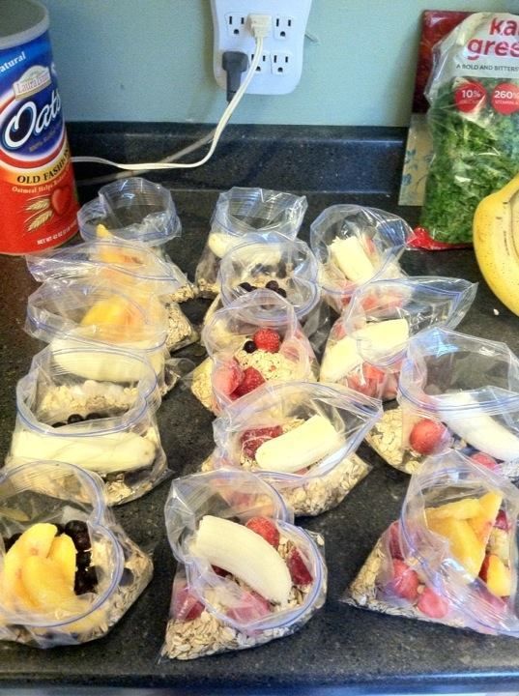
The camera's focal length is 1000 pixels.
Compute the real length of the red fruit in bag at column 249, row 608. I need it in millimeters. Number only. 31
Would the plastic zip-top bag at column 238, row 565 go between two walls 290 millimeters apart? Yes.
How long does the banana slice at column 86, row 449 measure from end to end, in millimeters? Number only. 119
